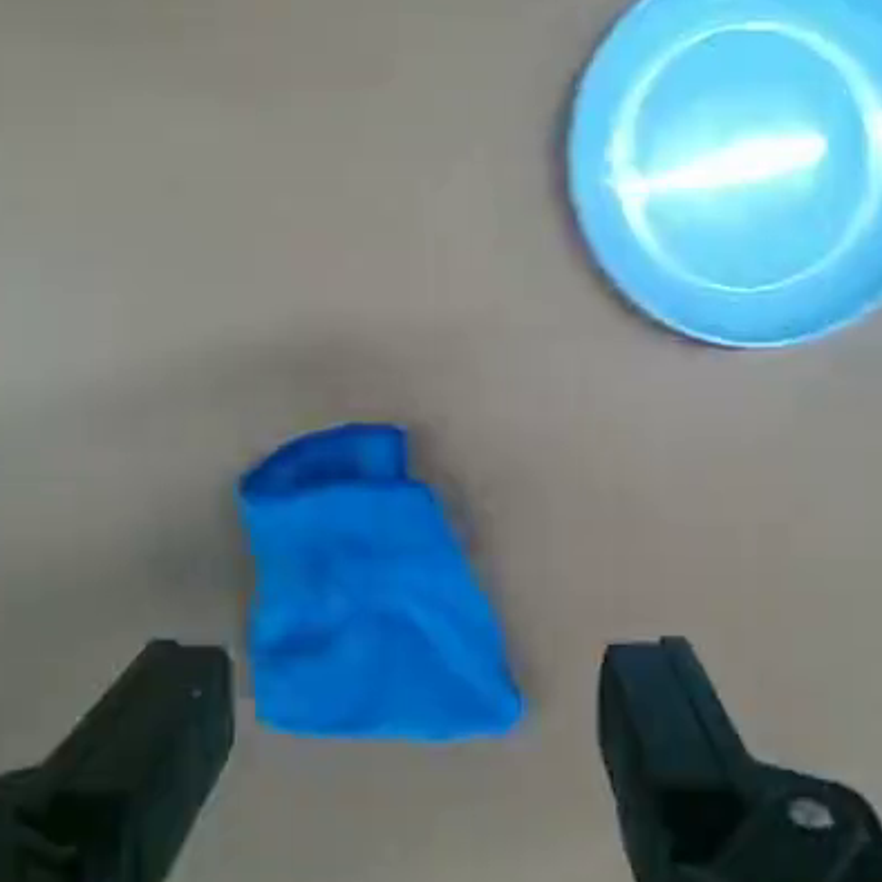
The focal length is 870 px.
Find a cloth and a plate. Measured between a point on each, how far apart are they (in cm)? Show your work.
Cloth: at (368, 598), depth: about 45.4 cm
Plate: at (762, 144), depth: about 45.7 cm
Difference across the image: about 31.7 cm
Depth difference = 45.7 - 45.4 = 0.3 cm
Straight-line distance = sqrt(difference across the image^2 + depth difference^2) = sqrt(31.7^2 + 0.3^2) = 31.7 cm
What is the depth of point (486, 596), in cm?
47.2
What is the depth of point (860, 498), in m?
0.488
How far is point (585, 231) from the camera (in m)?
0.446
